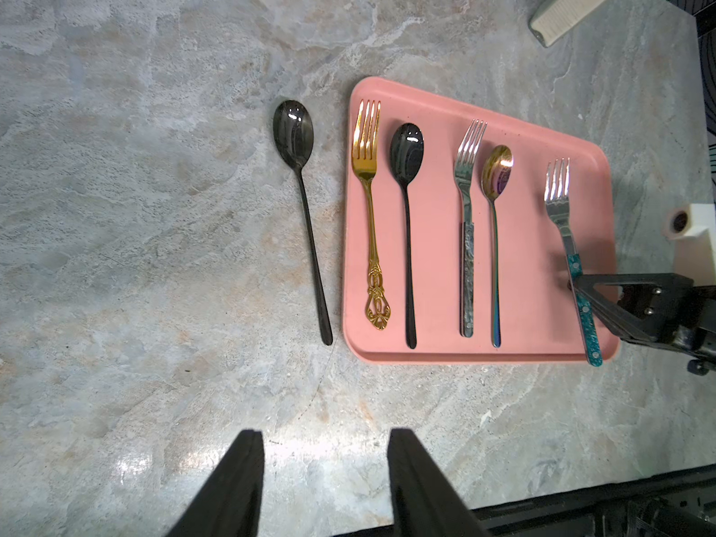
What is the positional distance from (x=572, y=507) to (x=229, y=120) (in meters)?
0.542

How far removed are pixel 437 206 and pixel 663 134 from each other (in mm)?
466

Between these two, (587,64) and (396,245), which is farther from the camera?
(587,64)

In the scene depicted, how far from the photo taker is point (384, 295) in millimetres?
305

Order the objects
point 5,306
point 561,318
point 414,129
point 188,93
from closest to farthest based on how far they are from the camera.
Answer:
point 5,306 → point 188,93 → point 414,129 → point 561,318

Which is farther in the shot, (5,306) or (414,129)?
(414,129)

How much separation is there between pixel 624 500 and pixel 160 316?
560mm

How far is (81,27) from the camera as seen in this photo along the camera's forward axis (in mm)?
225

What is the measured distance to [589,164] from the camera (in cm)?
45.4

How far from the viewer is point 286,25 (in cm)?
29.6

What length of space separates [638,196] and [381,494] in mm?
535

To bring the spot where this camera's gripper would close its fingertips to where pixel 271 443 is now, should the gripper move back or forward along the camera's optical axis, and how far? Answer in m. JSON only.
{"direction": "forward", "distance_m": 0.156}

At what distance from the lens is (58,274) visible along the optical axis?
20.3cm

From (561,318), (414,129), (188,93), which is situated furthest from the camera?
(561,318)

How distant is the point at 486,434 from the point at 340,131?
0.337 meters

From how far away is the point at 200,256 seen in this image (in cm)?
24.3

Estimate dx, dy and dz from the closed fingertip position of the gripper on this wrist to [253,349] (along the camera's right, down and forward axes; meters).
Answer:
(-0.081, 0.015, 0.158)

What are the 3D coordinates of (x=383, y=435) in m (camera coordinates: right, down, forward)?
(0.023, 0.150, 0.291)

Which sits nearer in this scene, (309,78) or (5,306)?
(5,306)

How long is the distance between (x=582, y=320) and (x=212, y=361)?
398mm

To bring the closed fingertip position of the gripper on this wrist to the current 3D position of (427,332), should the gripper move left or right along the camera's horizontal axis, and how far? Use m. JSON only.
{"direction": "right", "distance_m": 0.080}

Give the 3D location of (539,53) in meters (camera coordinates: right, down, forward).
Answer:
(0.246, -0.275, 0.441)

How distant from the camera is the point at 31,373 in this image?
19.1cm

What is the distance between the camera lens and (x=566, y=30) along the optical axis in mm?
422

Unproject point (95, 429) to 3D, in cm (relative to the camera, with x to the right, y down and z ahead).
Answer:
(-19.5, 11.2, 20.2)

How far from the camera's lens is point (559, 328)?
395 millimetres

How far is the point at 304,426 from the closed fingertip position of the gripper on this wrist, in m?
0.191
